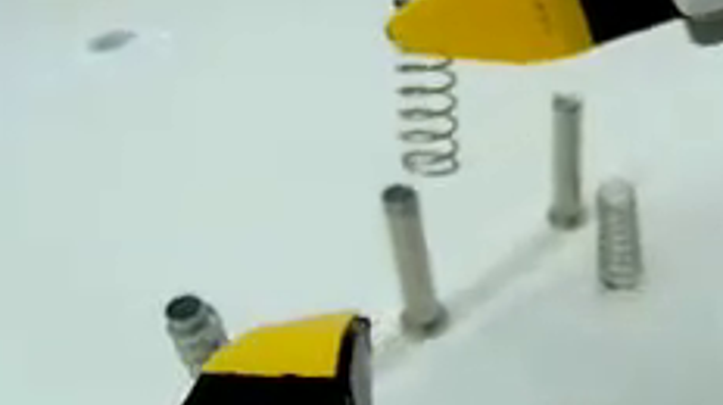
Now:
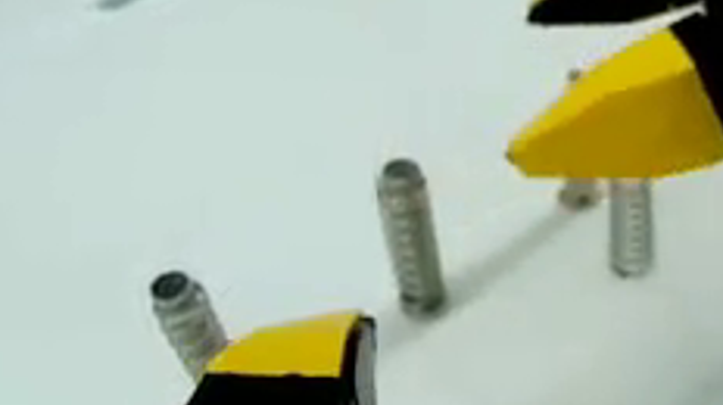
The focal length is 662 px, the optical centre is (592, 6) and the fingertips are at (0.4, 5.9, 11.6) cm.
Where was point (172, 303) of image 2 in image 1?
[186, 324]
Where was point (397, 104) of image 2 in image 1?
[386, 135]
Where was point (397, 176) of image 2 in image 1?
[393, 200]
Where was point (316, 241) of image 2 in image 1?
[313, 264]
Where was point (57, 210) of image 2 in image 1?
[60, 244]
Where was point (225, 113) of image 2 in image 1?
[219, 149]
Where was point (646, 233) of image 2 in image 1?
[634, 246]
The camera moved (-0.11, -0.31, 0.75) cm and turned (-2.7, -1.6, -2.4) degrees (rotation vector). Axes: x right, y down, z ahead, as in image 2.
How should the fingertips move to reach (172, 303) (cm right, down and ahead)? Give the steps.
Match in image 1: (186, 324)
Lens distortion: too large to triangulate
Estimated depth ≈ 12.2 cm
Right of the camera ≈ -9.9 cm
Down from the camera ≈ 7.1 cm
From the fingertips = (right, down, depth) - fingertips = (-9.9, 7.1, 12.2) - (0.4, 5.9, 11.6) = (-10.3, 1.2, 0.6) cm
Would closing now pinch that exact spot? no
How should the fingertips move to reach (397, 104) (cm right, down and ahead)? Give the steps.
Match in image 1: (386, 135)
Lens distortion: too large to triangulate
Estimated depth ≈ 30.9 cm
Right of the camera ≈ -9.5 cm
Down from the camera ≈ 4.8 cm
From the fingertips = (right, down, depth) - fingertips = (-9.5, 4.8, 30.9) - (0.4, 5.9, 11.6) = (-9.9, -1.1, 19.3) cm
Would closing now pinch that exact spot? no
